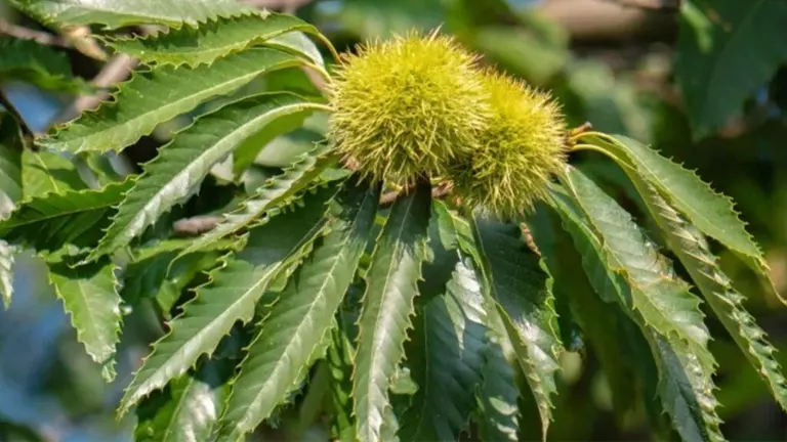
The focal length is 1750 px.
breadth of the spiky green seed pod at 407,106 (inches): 2.6
